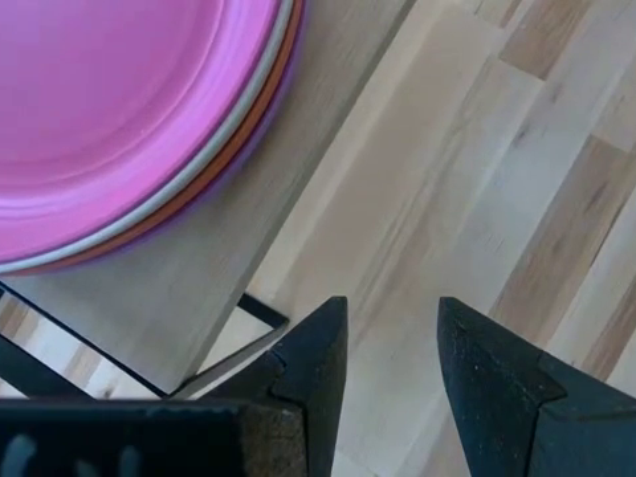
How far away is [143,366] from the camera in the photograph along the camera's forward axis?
0.544 feet

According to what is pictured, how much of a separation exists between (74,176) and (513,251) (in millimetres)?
255

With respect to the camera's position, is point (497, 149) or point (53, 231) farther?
point (497, 149)

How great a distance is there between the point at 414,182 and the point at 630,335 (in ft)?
0.583

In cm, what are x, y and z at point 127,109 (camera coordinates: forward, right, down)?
(14.6, -6.1, -4.2)

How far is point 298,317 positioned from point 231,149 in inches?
7.69

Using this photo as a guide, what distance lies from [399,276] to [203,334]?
16.6 cm

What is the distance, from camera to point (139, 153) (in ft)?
0.449

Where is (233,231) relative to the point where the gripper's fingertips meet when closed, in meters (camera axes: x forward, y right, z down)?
(0.058, -0.052, -0.023)

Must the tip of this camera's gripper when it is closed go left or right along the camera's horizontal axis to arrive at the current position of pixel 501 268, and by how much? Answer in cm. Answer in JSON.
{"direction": "right", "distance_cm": 10.5}

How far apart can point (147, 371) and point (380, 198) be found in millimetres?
192

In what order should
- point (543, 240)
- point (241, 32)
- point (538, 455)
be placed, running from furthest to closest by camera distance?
point (543, 240)
point (241, 32)
point (538, 455)

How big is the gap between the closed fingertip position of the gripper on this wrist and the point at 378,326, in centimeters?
19.3

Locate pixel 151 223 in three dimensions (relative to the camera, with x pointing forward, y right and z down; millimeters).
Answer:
(132, -49, -4)

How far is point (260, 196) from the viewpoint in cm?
16.6

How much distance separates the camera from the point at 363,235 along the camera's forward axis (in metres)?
0.303

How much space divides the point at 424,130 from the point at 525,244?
0.107 m

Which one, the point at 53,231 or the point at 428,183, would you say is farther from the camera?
the point at 428,183

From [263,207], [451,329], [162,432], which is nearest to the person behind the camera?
[162,432]

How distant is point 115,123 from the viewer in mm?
146

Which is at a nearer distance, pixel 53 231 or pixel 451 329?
pixel 451 329

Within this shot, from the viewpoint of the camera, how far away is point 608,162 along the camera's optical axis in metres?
0.277

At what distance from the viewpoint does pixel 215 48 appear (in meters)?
0.137

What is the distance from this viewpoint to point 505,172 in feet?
0.948

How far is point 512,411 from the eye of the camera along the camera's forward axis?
0.213 ft

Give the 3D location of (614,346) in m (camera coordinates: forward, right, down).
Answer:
(0.265, 0.197, 0.072)

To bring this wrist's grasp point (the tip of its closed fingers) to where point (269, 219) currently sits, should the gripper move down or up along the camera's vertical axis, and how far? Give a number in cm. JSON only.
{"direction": "up", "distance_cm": 2.7}
